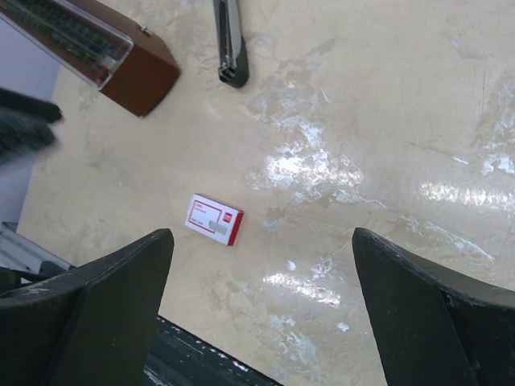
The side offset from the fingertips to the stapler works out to 37 mm to the left.
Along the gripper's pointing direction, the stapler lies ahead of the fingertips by 280 mm.
